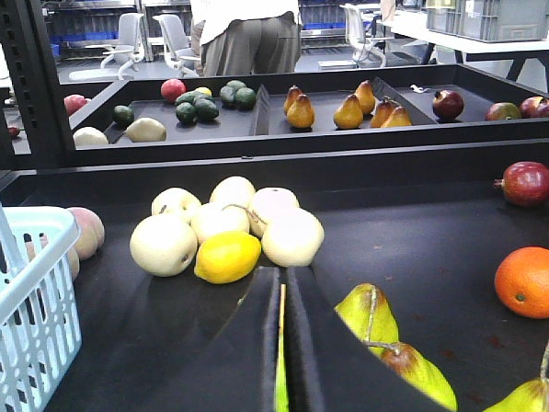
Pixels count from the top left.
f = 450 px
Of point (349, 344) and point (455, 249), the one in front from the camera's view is point (349, 344).
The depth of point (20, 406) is 386 millimeters.
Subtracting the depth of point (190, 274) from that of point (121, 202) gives 209 millimeters.
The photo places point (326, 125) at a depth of 1229 millimeters.
